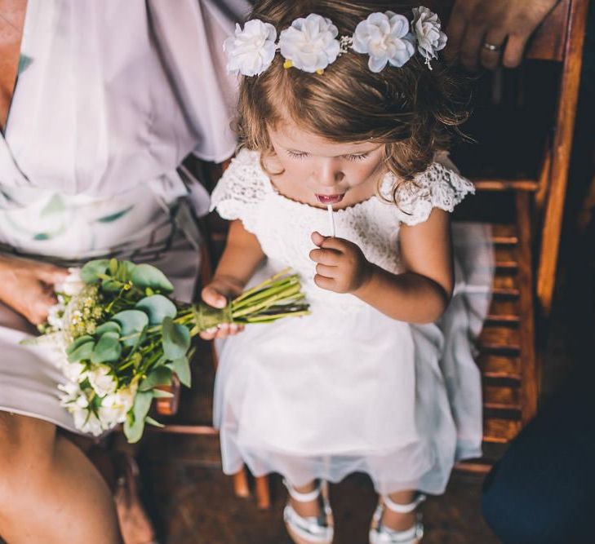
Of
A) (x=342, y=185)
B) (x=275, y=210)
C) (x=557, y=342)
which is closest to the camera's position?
(x=342, y=185)

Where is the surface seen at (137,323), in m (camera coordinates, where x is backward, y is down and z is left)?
(-1.18, 0.09, 0.29)

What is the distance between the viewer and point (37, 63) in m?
1.17

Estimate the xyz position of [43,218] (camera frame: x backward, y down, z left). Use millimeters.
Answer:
(-1330, -108, 519)

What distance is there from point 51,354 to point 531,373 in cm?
99

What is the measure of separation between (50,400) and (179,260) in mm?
410

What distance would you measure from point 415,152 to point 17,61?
736mm

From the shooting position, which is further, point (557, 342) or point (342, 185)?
point (557, 342)

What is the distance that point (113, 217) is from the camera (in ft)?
4.48

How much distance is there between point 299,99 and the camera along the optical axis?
954 millimetres

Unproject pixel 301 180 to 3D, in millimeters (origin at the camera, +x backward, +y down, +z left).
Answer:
(-1121, -157, -7)

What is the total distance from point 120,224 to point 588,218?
1244 millimetres

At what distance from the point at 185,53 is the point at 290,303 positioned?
0.52 m

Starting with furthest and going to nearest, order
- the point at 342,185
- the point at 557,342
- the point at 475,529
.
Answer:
the point at 557,342
the point at 475,529
the point at 342,185

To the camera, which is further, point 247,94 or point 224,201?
point 224,201

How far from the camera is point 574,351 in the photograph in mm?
1983

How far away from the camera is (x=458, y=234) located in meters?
1.50

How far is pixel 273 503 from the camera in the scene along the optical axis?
68.7 inches

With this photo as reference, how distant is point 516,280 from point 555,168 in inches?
12.7

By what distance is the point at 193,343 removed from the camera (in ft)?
6.49

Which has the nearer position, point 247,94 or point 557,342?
point 247,94

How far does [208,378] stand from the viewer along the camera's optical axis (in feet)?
6.12

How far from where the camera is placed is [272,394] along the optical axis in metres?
1.35
